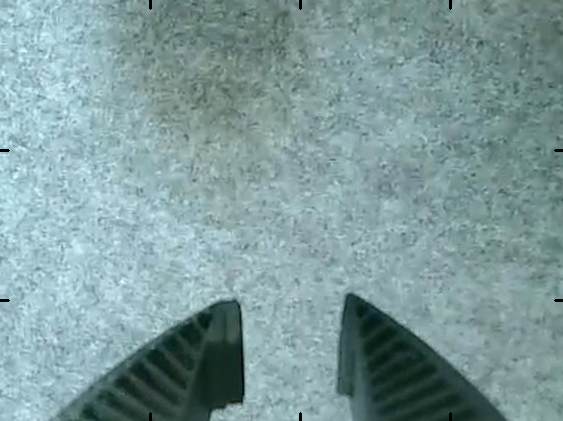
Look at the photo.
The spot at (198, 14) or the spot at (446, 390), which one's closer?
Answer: The spot at (446, 390).
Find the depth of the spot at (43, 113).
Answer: Around 28.1 cm.
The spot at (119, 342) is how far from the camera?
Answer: Around 28.4 cm.
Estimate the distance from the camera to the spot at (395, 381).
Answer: Around 10.7 cm.
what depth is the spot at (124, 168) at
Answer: Around 27.6 cm.
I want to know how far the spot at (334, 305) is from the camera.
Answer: Around 26.5 cm.
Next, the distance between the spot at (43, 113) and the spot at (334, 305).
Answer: Around 14.4 cm.
